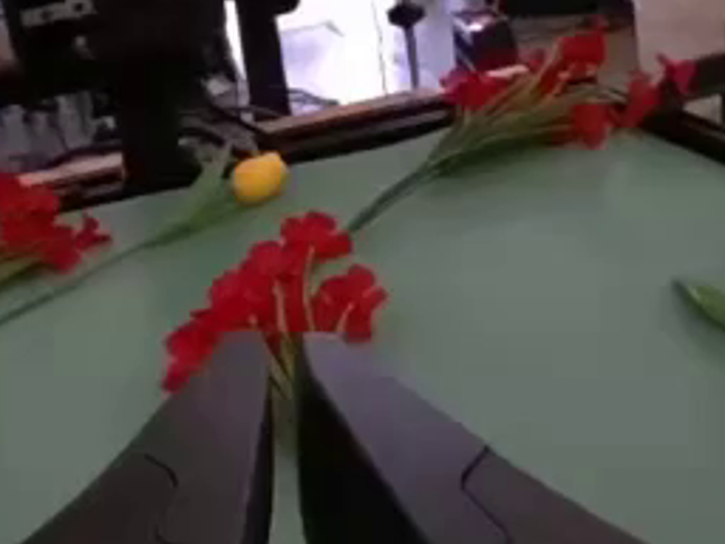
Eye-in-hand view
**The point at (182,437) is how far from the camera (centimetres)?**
7.6

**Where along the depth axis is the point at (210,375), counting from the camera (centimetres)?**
9.2

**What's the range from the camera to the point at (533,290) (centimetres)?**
51.5

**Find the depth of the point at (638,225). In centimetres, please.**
57.2

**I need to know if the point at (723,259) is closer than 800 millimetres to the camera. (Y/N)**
Y

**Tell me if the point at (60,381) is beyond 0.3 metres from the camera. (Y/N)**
Y

